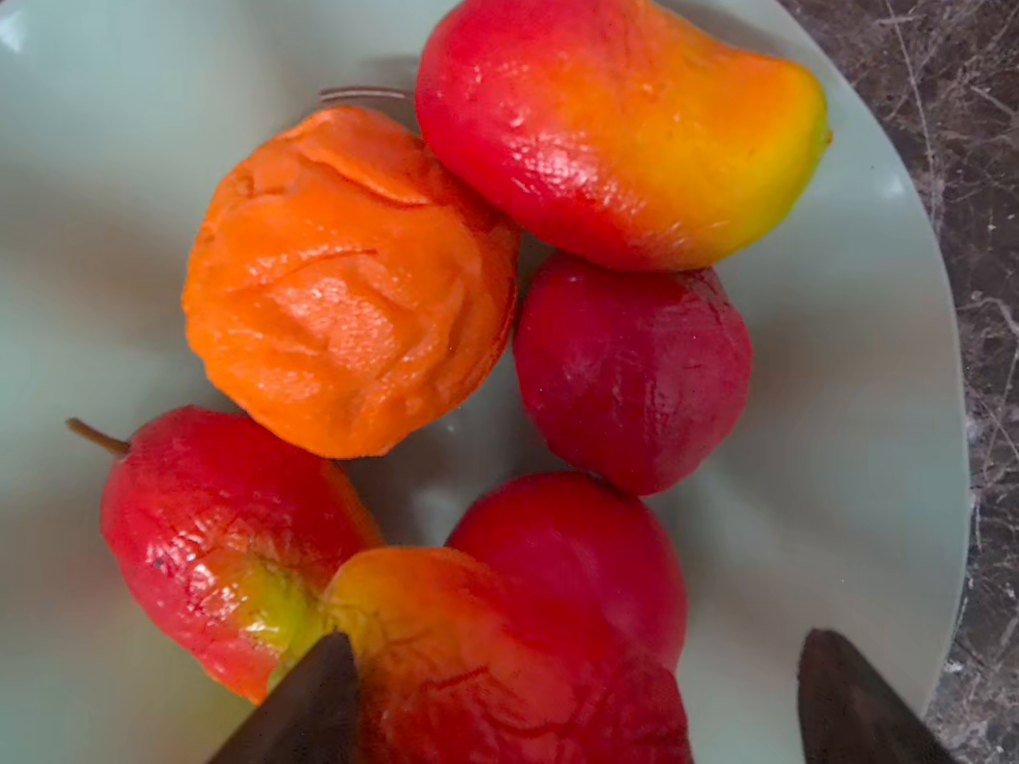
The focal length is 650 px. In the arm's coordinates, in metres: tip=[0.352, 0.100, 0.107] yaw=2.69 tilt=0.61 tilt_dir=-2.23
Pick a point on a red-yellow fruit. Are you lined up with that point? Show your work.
Red-yellow fruit: pixel (509, 700)
Spot straight below the gripper: (579, 661)
Offset right in the image ~ -0.010 m
Offset up in the image ~ 0.000 m
Image right, in the arm's axes = (cos(yaw), sin(yaw)) = (cos(2.69), sin(2.69)) = (-0.900, 0.436)
Image up, in the arm's axes = (-sin(yaw), cos(yaw)) = (-0.436, -0.900)
Move = offset right * image right + offset up * image up = -0.010 * (-0.900, 0.436) + 0.000 * (-0.436, -0.900) = (0.009, -0.004) m
New position = tip + move = (0.352, 0.100) + (0.009, -0.004) = (0.361, 0.096) m
Distance to move = sqrt(0.009**2 + (-0.004)**2) = 0.010 m
Lined up (within 0.02 m)? 0.010 < 0.02, so yes
